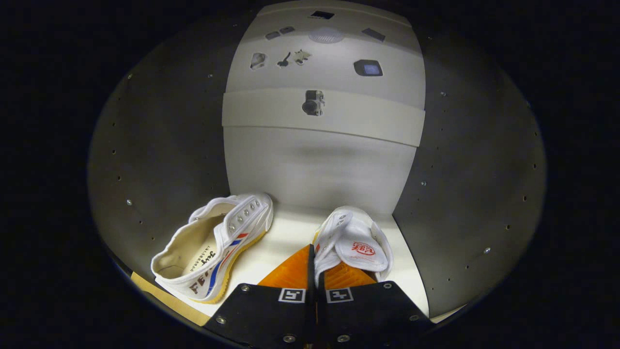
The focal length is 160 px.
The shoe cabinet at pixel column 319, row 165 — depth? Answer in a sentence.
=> I'd estimate 269 millimetres.
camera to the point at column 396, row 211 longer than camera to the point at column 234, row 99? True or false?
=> True
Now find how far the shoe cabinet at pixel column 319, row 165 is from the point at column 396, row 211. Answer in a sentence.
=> My estimate is 182 millimetres.
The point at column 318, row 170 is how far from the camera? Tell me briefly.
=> Depth: 274 millimetres.
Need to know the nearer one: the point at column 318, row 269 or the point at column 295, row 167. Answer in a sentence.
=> The point at column 318, row 269 is closest.
